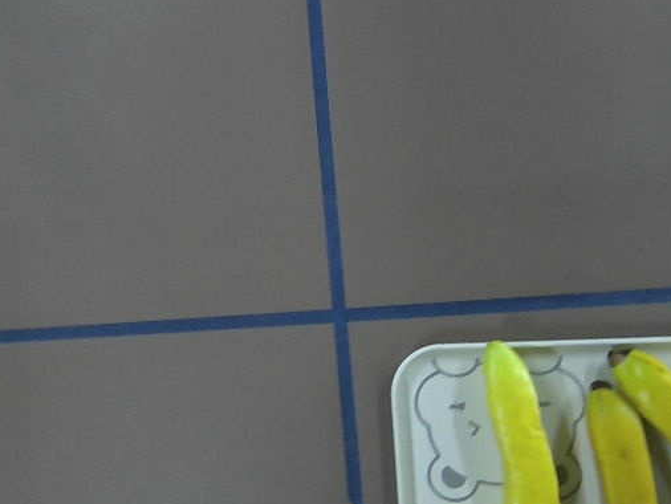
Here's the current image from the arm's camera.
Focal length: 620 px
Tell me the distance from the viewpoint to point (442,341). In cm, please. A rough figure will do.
42 centimeters.
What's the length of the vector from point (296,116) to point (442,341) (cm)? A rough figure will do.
19 centimeters.
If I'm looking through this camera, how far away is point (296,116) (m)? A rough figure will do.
0.44 meters.
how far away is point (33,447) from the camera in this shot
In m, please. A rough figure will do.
0.46 meters.
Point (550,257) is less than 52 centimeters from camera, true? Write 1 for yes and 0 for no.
1
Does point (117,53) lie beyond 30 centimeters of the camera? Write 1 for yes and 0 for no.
1
